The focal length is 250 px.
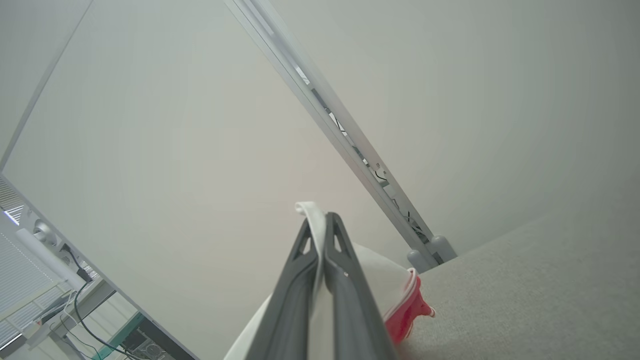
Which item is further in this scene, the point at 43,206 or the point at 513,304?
the point at 43,206

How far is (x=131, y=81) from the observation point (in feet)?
2.027

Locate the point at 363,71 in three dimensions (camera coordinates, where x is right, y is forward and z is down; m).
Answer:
(0.095, 0.532, -0.276)

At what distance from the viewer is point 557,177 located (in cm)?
54.2

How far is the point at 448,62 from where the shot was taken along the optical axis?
49.7 centimetres

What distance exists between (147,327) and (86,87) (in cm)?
143.6

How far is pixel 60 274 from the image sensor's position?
1.063 meters

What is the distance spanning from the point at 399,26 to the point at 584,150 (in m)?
0.479

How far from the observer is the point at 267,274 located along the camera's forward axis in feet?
2.530

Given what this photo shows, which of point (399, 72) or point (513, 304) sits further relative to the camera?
point (399, 72)

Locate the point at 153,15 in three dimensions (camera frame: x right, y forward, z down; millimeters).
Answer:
(-382, 551, -423)

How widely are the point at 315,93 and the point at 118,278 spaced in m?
0.950

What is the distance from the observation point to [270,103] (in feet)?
1.929

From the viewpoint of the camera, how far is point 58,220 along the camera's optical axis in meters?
0.828

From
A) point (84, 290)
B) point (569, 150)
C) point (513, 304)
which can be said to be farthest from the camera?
point (84, 290)

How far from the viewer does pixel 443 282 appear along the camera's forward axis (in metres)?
0.360

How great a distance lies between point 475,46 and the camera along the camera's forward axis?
477 millimetres

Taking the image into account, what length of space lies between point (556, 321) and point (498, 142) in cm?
43.4

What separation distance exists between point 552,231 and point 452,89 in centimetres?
34.1

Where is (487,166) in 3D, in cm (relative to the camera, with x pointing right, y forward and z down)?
(38.4, 56.1, -7.6)

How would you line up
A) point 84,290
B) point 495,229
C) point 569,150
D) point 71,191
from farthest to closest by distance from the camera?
point 84,290 → point 71,191 → point 495,229 → point 569,150

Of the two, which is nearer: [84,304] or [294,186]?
[294,186]

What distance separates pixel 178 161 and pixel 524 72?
2.743 ft
